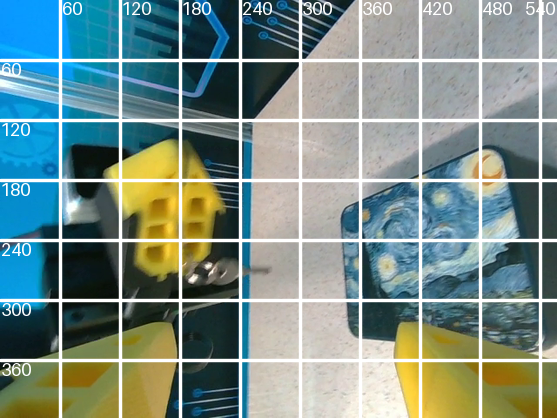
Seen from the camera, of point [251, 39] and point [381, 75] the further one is point [251, 39].
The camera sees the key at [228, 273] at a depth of 20.5 centimetres.
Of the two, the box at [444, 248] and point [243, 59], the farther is point [243, 59].
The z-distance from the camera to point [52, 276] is 17.1 centimetres.
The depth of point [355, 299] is 32.5 centimetres.
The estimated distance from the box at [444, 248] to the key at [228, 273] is 15.5 centimetres.
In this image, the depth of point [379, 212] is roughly 30.8 centimetres.
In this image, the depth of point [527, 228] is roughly 20.0 centimetres.
